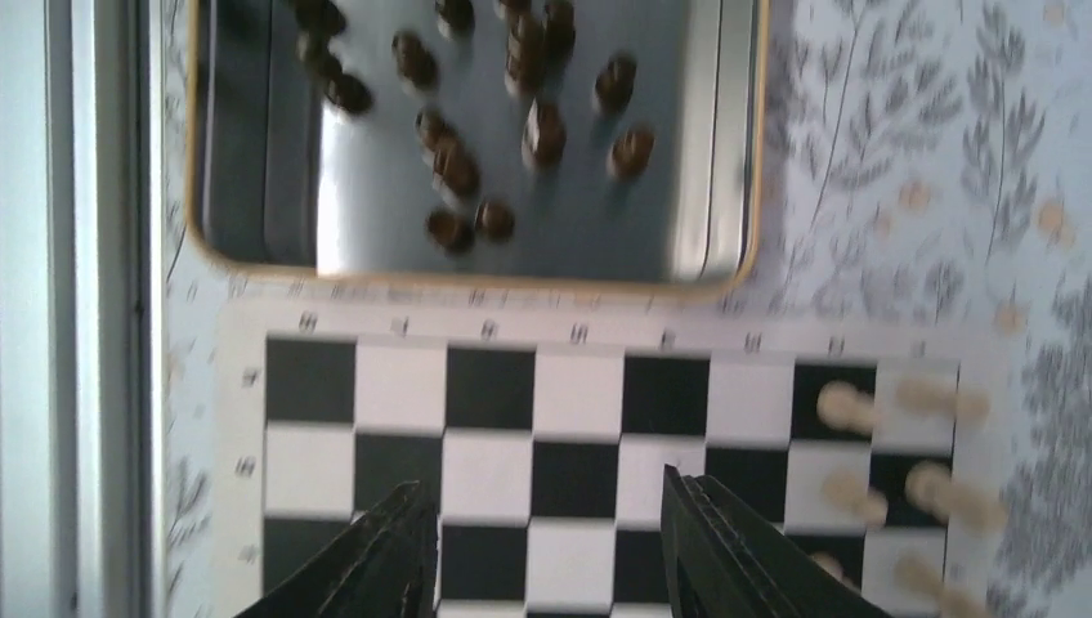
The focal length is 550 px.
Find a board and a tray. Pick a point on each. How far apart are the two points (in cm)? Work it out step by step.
Board: at (532, 408), depth ≈ 23.2 cm
Tray: at (316, 196), depth ≈ 22.3 cm
Offset in the image plane ≈ 12.4 cm
Depth offset = 23.2 − 22.3 = 0.9 cm
Distance = √(offset in the image plane² + depth offset²) = √(12.4² + 0.9²) = 12.4 cm
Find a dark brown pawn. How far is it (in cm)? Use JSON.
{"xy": [616, 80], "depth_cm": 20.1}
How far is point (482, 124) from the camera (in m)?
0.23
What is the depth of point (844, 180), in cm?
23.5
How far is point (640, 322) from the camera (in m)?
0.23
